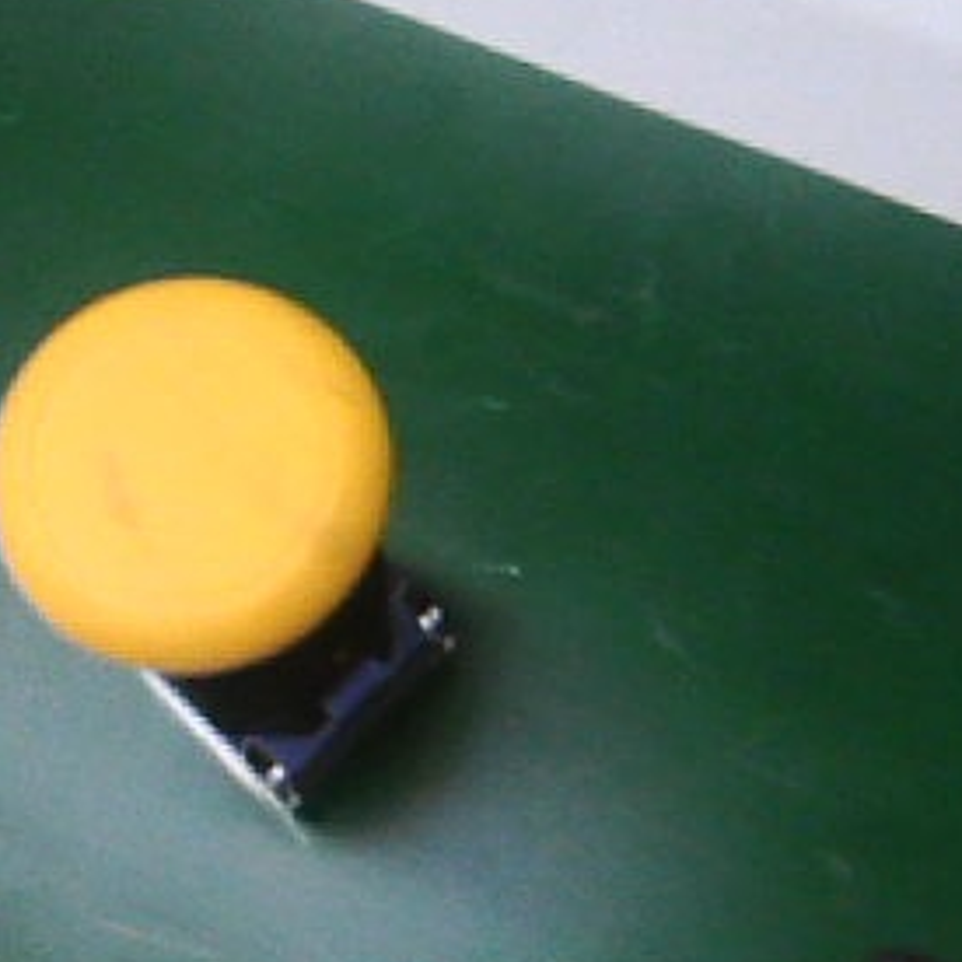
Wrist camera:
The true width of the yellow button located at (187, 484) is 35 millimeters.
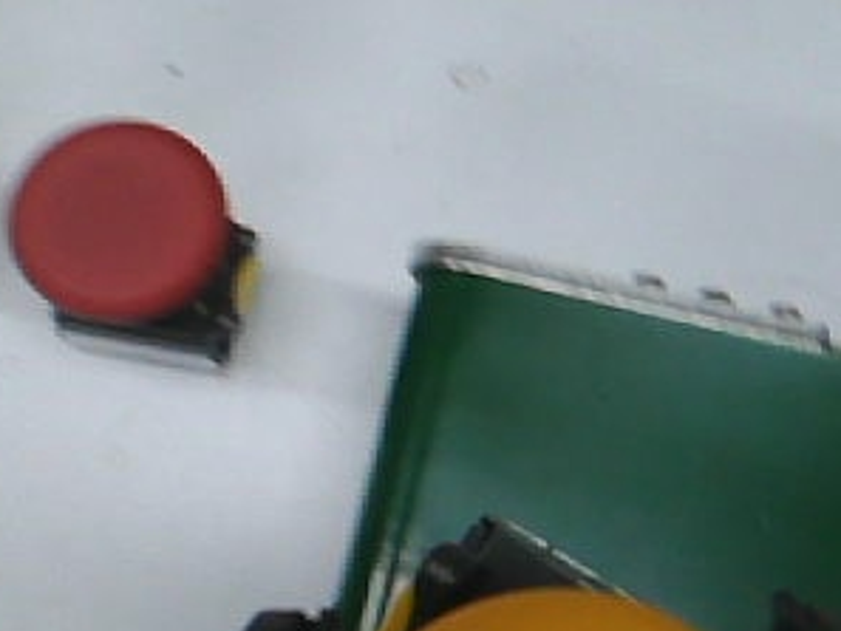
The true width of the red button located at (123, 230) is 37 millimeters.
